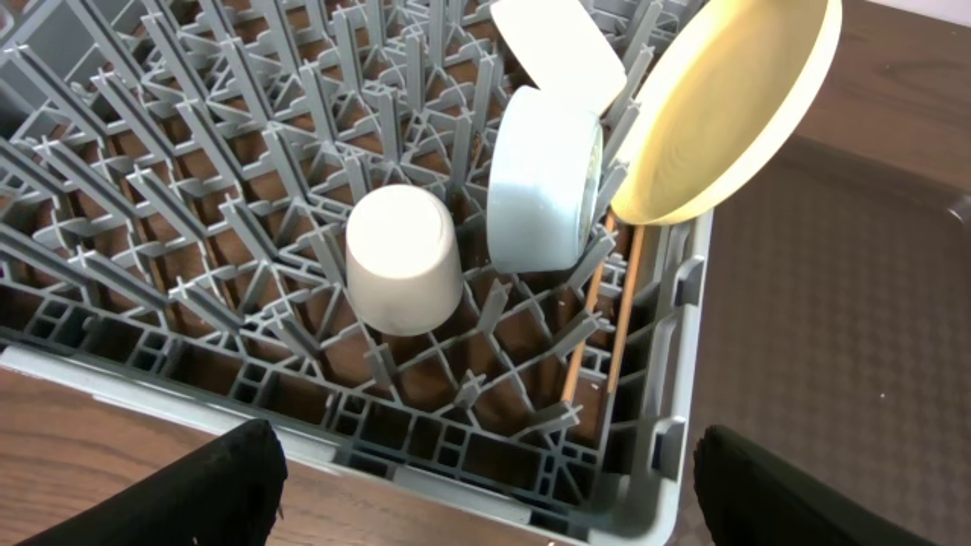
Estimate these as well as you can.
claw alignment to the yellow plate at pixel [725, 96] ... Right 160 mm, up 34 mm
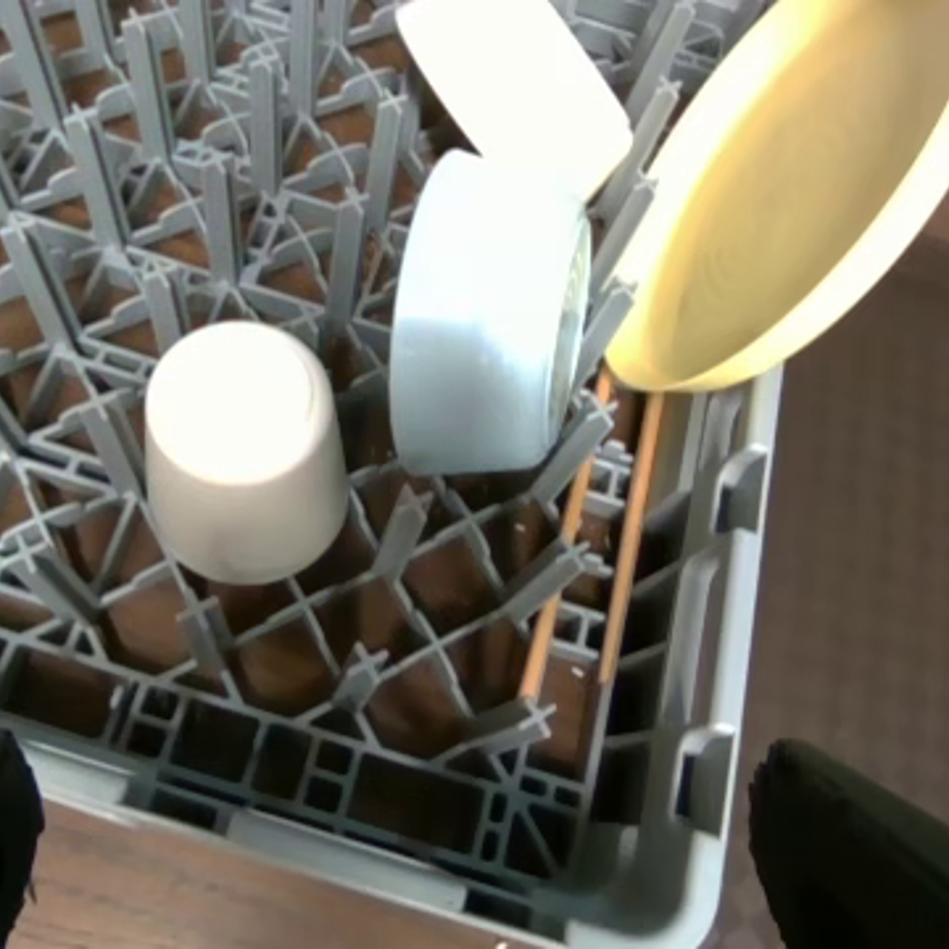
claw alignment to the yellow plate at pixel [813, 156] ... Right 162 mm, up 38 mm
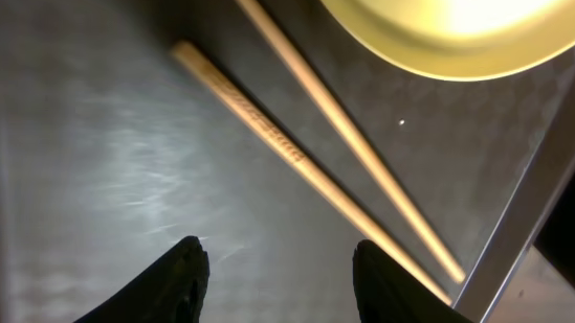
claw alignment to the yellow plate at pixel [466, 13] ... Right 84 mm, up 55 mm
